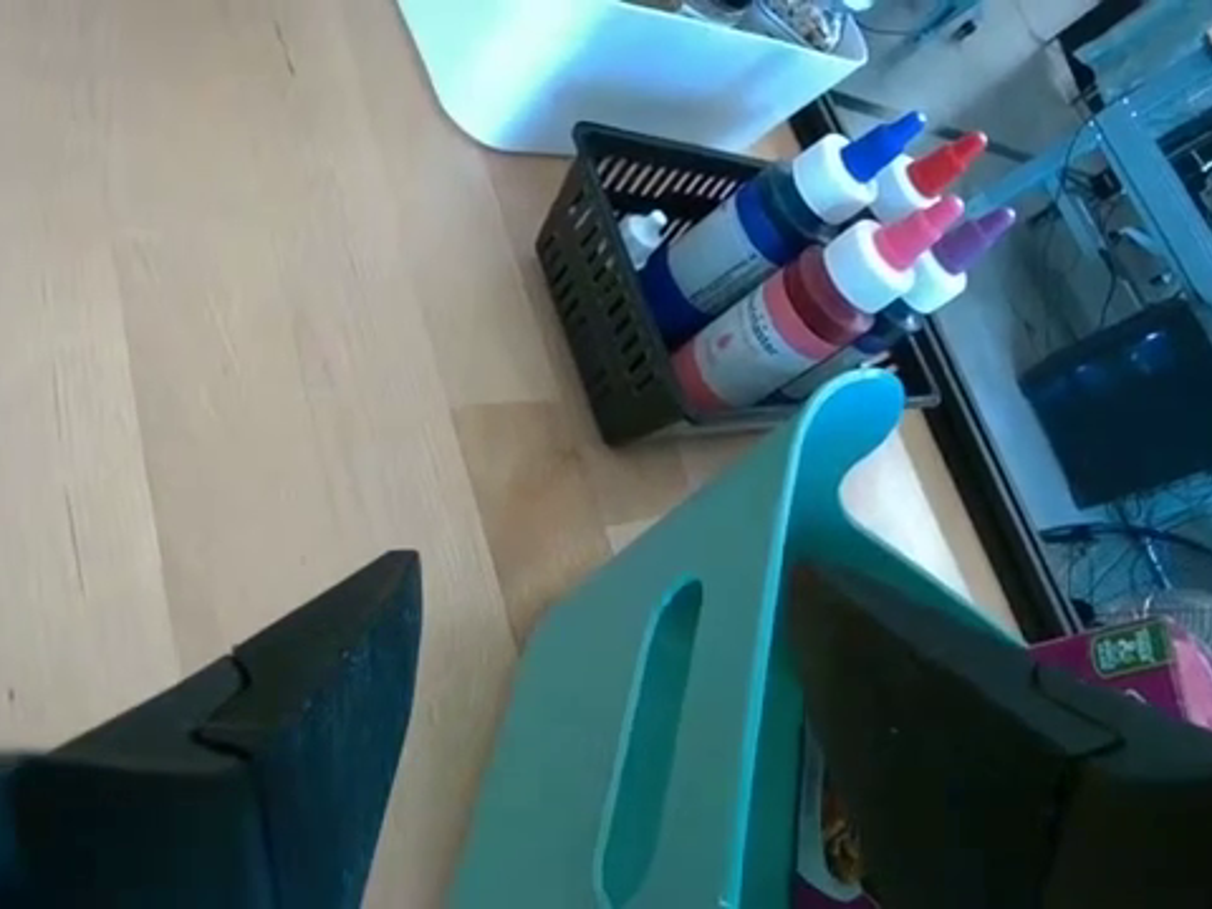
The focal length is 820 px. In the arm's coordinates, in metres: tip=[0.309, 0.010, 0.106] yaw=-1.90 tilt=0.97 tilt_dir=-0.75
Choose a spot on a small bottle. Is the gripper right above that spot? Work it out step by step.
Small bottle: at (811, 190)
Spot straight below the gripper: (321, 730)
Offset right in the picture ≈ 0.117 m
Offset up in the picture ≈ 0.170 m
Picture right, in the arm's axes = (cos(yaw), sin(yaw)) = (cos(-1.90), sin(-1.90)) = (-0.323, -0.946)
Picture up, in the arm's axes = (-sin(yaw), cos(yaw)) = (0.946, -0.323)
Move = offset right * picture right + offset up * picture up = 0.117 * (-0.323, -0.946) + 0.170 * (0.946, -0.323) = (0.123, -0.166) m
Target = tip + move = (0.309, 0.010) + (0.123, -0.166) = (0.432, -0.156) m
Length of the move = sqrt(0.123^2 + (-0.166)^2) = 0.207 m
Lined up (within 0.02 m)? 0.207 >= 0.02, so no
